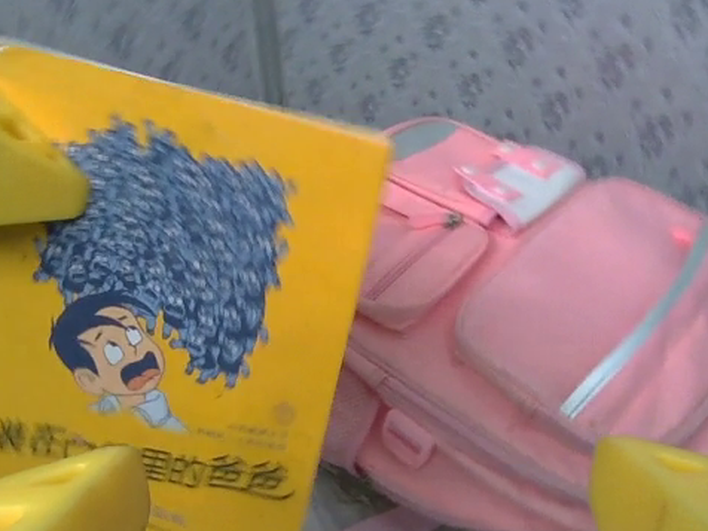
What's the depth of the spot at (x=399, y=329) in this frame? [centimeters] ~37.6 cm
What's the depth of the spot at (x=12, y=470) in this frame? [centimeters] ~23.7 cm
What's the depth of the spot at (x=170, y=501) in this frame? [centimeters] ~22.8 cm
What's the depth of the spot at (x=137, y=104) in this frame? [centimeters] ~18.7 cm
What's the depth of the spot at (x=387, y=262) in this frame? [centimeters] ~40.5 cm
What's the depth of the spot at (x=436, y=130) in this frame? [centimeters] ~54.2 cm
